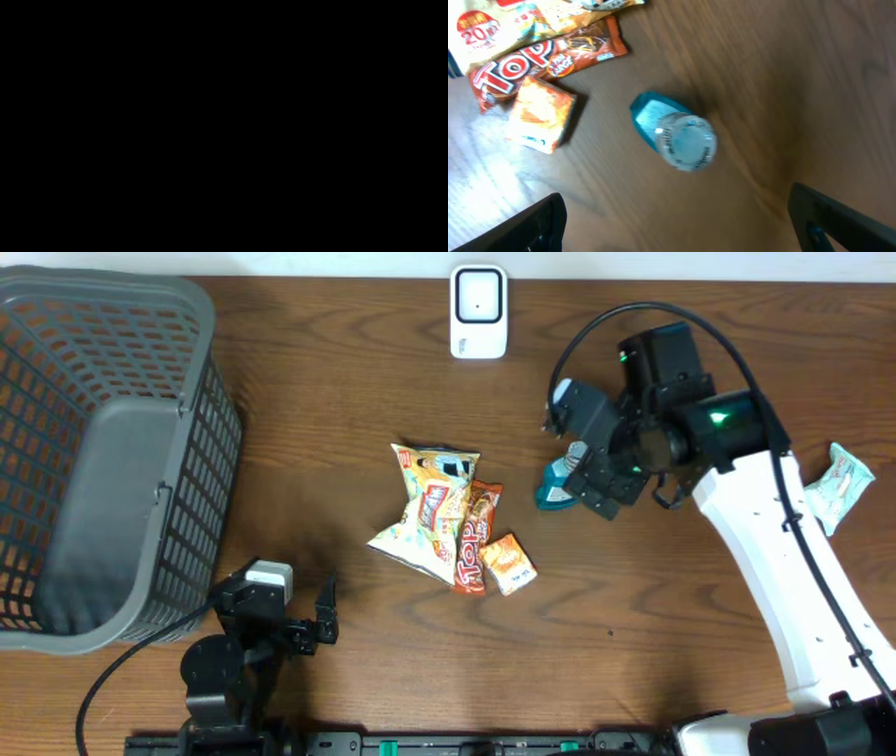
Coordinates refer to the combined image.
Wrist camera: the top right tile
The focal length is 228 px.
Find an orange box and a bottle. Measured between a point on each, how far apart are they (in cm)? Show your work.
Orange box: pixel (540, 112), depth ≈ 24.7 cm
Bottle: pixel (675, 133), depth ≈ 12.4 cm
Offset in the image plane ≈ 14.6 cm
Depth offset = 24.7 - 12.4 = 12.3 cm
Straight-line distance = sqrt(offset in the image plane^2 + depth offset^2) = sqrt(14.6^2 + 12.3^2) = 19.1 cm
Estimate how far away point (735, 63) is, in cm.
30.9
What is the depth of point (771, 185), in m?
0.339
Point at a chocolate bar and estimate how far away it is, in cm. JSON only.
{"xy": [540, 59], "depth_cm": 24.5}
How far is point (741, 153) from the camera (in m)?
0.325
